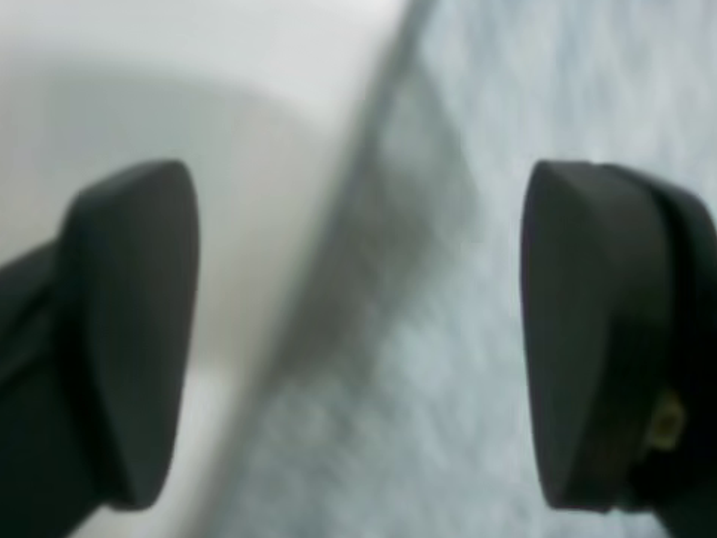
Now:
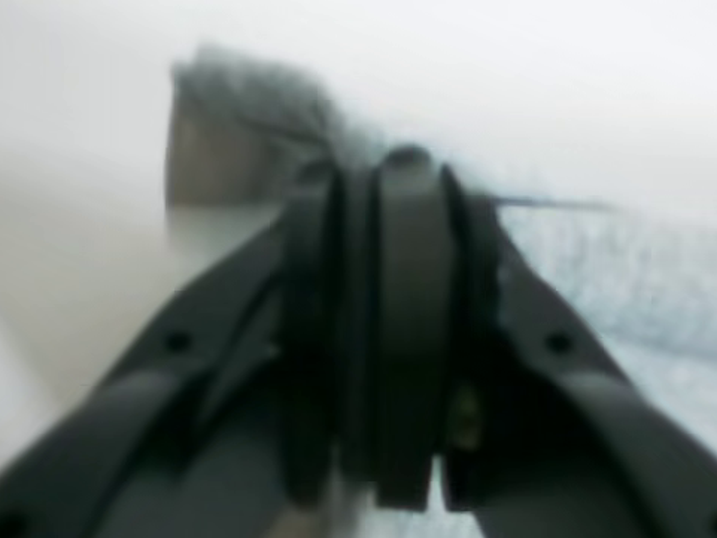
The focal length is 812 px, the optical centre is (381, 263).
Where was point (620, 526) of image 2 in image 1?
on the gripper
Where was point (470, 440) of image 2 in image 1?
on the gripper
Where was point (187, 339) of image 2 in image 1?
on the gripper
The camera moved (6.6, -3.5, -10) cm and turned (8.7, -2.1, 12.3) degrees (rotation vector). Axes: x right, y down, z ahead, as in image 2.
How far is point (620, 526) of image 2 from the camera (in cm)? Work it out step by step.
In image 1: it moves with the camera, so can't triangulate
Depth ≈ 6.7 cm
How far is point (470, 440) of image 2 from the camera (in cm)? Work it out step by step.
In image 1: it moves with the camera, so can't triangulate
Depth ≈ 9.8 cm
